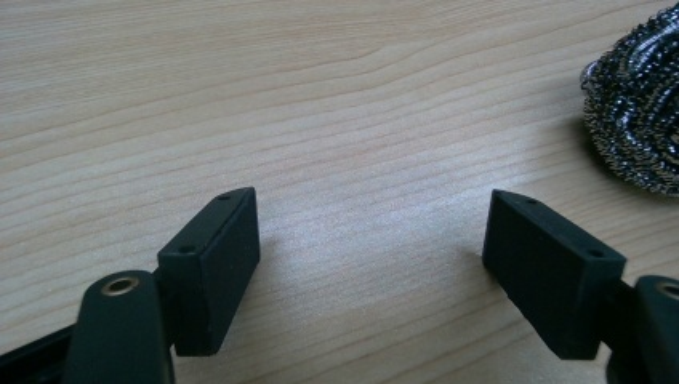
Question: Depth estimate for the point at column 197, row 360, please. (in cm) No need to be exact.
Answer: 9

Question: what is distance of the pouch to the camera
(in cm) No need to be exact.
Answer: no pouch visible

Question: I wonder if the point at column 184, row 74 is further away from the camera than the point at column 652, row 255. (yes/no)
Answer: yes

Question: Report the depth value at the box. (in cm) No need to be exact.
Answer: not visible

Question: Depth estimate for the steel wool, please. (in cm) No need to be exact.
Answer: 10

